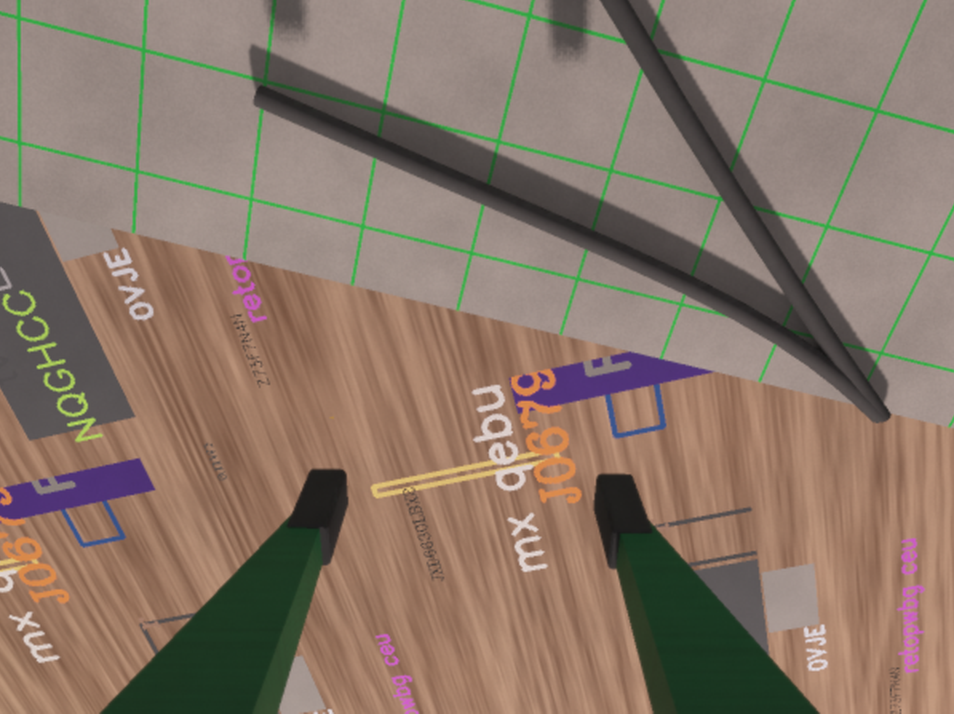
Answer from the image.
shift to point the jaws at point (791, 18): 0.09 metres to the right, 0.11 metres up.
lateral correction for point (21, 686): Left.
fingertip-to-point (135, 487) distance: 0.14 metres.
